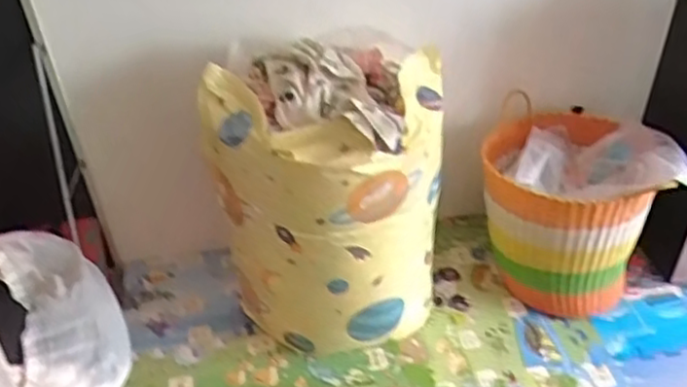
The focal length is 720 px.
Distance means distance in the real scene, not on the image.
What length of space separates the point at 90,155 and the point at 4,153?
79.7 centimetres

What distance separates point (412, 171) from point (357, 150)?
0.13 metres

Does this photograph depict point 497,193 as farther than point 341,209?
Yes

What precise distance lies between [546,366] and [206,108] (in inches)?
38.99

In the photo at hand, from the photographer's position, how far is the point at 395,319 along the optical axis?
1.74 m

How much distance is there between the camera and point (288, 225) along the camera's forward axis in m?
1.49

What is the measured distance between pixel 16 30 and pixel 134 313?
0.77 meters

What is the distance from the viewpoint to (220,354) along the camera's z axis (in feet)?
5.84

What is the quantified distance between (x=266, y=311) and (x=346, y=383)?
264mm

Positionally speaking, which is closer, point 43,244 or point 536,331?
point 43,244

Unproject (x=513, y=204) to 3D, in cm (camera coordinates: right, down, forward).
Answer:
(40.5, 2.7, 172.0)

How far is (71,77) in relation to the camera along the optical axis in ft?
7.20

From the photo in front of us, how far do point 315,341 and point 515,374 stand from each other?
18.79 inches

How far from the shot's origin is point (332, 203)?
4.695 ft

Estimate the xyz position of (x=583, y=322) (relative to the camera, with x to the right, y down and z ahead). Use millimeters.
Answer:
(588, 316, 1770)

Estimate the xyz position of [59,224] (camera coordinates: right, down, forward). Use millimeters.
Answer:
(-662, 72, 1685)

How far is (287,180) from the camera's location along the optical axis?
1.42 m

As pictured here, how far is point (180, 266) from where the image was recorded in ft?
6.58

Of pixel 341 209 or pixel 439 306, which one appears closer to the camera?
pixel 341 209

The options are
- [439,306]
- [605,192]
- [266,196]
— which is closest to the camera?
[266,196]

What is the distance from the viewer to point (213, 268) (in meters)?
2.02

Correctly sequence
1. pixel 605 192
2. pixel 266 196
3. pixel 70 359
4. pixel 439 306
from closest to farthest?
pixel 70 359 → pixel 266 196 → pixel 605 192 → pixel 439 306

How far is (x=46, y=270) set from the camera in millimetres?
1524
